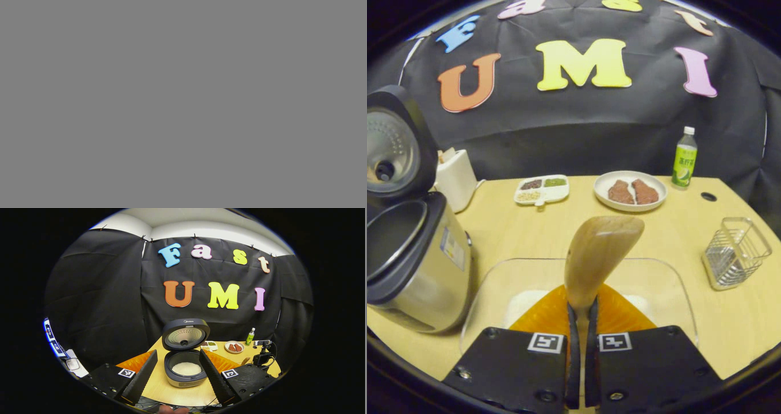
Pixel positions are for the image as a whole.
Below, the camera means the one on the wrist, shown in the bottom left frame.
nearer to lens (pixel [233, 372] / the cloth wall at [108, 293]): pixel [233, 372]
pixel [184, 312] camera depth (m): 0.921
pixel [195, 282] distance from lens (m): 0.848
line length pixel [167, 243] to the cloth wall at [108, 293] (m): 0.866
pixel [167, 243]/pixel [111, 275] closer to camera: pixel [111, 275]
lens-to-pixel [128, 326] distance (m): 0.777
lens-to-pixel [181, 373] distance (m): 0.379
